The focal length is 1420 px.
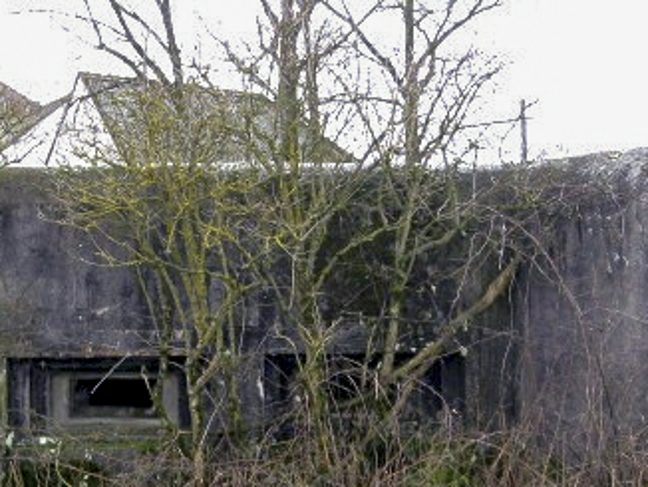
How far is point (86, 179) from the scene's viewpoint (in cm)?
851

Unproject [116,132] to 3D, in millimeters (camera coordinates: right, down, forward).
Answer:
(-1191, -641, 8141)

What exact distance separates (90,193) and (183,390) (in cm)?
161

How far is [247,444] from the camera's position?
27.9 feet

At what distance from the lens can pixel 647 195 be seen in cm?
870

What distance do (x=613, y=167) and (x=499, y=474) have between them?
6.60 ft

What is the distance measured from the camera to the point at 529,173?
9072 mm

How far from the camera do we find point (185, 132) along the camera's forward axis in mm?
8079

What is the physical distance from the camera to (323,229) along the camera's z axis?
27.6 feet

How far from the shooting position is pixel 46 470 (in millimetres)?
8811

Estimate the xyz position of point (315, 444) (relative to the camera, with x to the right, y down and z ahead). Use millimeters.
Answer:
(-52, 1171, 8304)

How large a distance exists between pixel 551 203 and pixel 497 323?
83 centimetres

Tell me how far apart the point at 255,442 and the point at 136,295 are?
4.23 feet

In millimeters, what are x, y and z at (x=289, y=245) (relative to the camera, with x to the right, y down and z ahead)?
(-208, 12, 8530)

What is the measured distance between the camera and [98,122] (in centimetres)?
840

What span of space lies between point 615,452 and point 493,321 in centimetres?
121

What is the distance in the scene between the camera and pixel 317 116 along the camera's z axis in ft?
27.6

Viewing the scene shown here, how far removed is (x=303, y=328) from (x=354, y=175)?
37.5 inches
